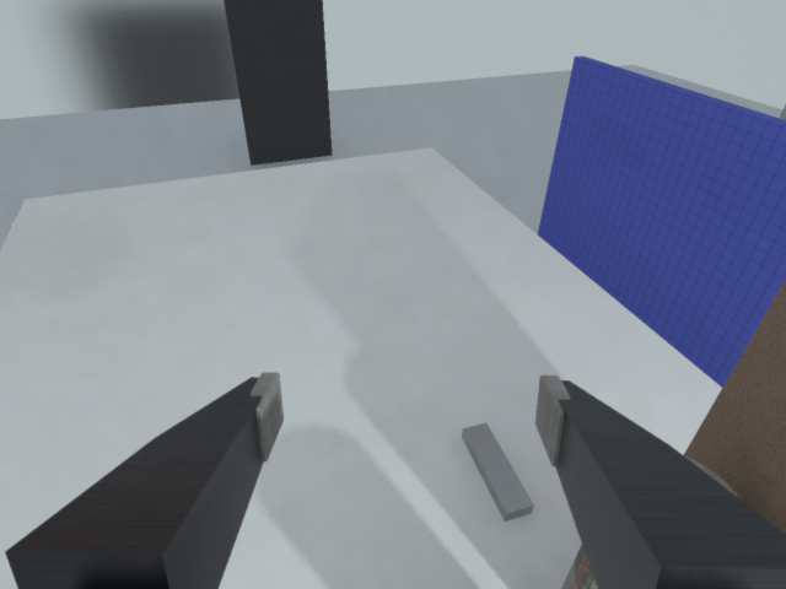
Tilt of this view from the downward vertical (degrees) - 54°
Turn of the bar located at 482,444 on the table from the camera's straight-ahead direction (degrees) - 18°
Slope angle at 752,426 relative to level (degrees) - 90°
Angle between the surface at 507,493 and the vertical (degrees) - 90°
